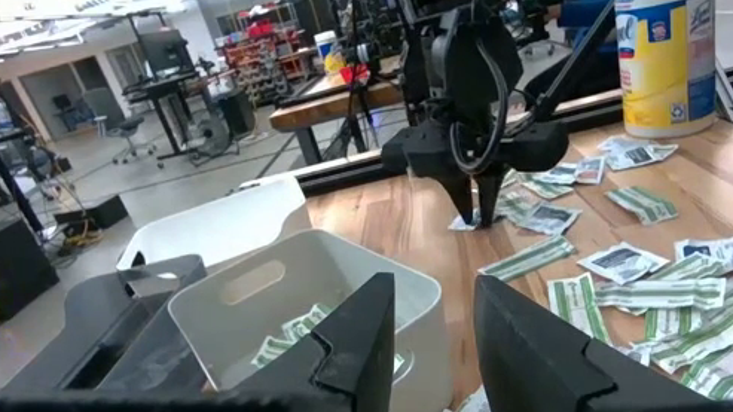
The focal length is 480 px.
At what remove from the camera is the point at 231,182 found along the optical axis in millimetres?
3896

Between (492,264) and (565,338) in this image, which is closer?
(565,338)

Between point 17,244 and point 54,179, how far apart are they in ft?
6.021

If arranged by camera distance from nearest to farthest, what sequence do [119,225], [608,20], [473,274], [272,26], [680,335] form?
[680,335], [473,274], [608,20], [119,225], [272,26]

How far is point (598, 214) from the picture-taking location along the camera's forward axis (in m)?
0.479

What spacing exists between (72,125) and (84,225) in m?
1.855

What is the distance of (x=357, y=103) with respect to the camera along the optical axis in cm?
167.6

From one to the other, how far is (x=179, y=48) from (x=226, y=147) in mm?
1068

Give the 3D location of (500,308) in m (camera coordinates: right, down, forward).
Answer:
(0.024, 0.019, 0.085)

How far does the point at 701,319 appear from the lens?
308 mm

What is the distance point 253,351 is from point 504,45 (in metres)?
0.335

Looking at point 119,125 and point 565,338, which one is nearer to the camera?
point 565,338

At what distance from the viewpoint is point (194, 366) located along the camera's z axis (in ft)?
1.284

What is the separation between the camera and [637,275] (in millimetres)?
370

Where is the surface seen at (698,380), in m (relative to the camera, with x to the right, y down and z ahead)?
(0.195, 0.102, 0.266)

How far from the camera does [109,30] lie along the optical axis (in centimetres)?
496.3

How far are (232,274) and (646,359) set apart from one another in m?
0.314

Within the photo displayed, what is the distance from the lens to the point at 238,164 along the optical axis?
4.414 m

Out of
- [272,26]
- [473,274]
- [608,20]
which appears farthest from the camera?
[272,26]

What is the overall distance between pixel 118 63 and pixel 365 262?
5.523 metres

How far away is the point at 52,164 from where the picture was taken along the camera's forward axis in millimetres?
4590

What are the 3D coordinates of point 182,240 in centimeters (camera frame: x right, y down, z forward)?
(-20.7, 3.9, 55.7)

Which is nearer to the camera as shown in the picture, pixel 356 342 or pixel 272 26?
pixel 356 342
